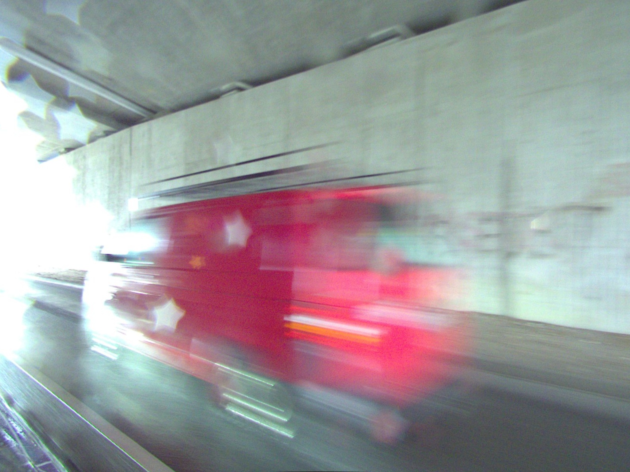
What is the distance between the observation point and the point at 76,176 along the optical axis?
20631 millimetres

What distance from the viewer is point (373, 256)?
2293 millimetres

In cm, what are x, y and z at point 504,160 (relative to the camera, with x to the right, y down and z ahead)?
(317, -122, 649)

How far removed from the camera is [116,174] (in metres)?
17.2

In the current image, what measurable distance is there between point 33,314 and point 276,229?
792cm

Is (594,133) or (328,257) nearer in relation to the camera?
(328,257)

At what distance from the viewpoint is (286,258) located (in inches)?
110

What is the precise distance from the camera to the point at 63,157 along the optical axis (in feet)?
72.8

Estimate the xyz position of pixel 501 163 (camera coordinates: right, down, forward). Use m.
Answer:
(3.12, -1.17, 6.48)

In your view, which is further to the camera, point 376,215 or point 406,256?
point 376,215

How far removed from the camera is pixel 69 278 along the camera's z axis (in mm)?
16198

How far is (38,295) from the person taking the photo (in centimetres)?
1156

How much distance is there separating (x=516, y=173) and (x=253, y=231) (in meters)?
5.07

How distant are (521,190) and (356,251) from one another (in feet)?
16.7

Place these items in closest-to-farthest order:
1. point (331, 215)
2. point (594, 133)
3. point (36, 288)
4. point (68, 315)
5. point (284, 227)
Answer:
1. point (331, 215)
2. point (284, 227)
3. point (594, 133)
4. point (68, 315)
5. point (36, 288)

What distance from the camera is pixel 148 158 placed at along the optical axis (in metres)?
15.3

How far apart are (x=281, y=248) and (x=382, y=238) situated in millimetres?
858

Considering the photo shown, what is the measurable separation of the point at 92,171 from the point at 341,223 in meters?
20.1

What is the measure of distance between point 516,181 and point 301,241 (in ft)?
16.7

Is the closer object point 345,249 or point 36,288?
point 345,249

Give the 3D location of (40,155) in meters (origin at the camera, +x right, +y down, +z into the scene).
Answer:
(-16.61, -4.75, 24.21)

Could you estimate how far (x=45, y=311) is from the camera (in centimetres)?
865

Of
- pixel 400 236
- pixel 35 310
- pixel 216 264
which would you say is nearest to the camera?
pixel 400 236
